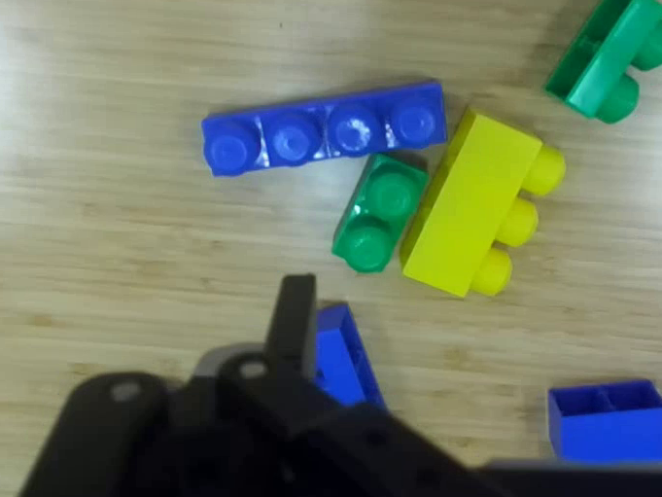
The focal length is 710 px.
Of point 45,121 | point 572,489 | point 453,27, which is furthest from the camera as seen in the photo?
point 45,121

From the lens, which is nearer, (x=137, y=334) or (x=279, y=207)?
(x=279, y=207)

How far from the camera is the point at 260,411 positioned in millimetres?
106

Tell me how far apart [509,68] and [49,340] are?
1.041 ft

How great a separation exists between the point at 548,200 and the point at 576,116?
0.164ft

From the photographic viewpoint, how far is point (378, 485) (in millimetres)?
83

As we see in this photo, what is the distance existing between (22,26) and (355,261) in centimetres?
21.4

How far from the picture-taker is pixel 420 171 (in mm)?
379

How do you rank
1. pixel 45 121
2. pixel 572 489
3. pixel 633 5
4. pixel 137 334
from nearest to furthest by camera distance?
pixel 572 489, pixel 633 5, pixel 45 121, pixel 137 334

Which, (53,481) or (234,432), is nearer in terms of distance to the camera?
(53,481)

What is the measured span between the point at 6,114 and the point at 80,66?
0.166 feet

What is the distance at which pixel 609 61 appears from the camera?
338 mm

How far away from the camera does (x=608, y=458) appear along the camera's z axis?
41.3 cm

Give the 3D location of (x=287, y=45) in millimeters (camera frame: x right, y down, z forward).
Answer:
(-23, -108, 379)

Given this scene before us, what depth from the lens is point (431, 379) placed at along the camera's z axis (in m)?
0.445

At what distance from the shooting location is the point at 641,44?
0.336 m

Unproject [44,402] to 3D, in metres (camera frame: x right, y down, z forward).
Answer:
(-0.179, 0.096, 0.468)

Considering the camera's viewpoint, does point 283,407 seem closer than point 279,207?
Yes

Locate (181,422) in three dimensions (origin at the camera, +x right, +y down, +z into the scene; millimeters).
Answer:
(-23, 26, 112)

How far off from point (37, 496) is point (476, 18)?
336mm

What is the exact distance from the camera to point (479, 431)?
457mm

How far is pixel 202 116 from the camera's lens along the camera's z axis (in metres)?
0.396

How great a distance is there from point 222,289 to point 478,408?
0.177 meters
